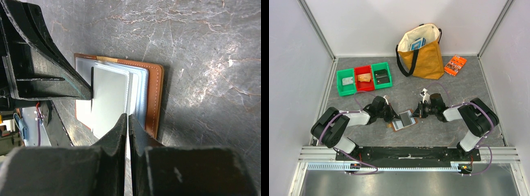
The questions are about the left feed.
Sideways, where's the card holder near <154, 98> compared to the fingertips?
1 inch to the right
